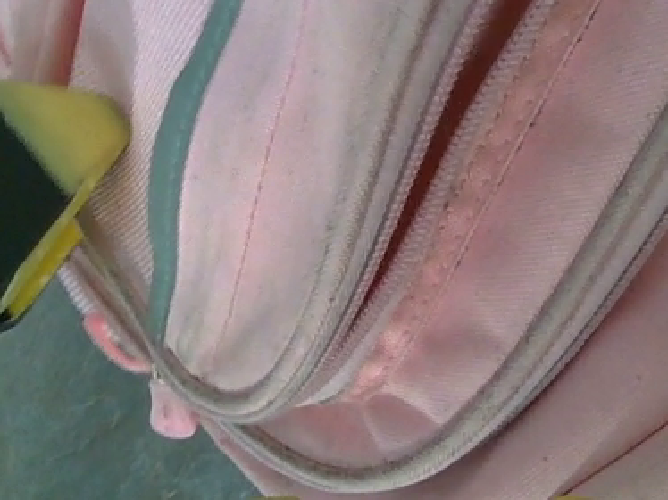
camera to point (402,391) distance pls
15.0 centimeters
Of the two, point (349,399) and point (393,149), which one is farther back?
point (349,399)
Which is the more distant of point (234,356) and point (116,440)?
point (116,440)
